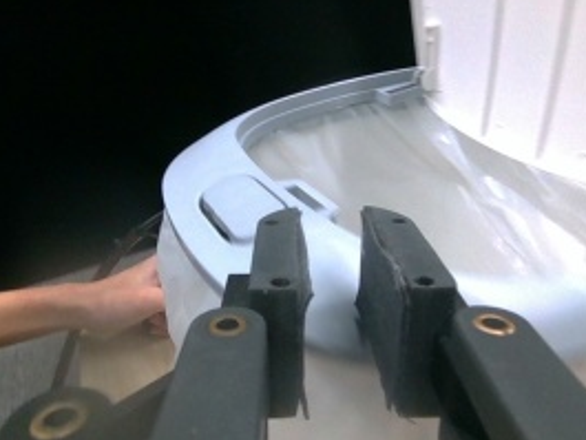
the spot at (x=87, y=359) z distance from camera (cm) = 44.1
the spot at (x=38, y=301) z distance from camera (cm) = 42.7
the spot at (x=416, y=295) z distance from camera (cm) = 7.8
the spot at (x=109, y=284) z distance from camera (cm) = 43.8
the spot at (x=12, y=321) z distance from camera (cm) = 42.3
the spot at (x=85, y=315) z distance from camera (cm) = 42.9
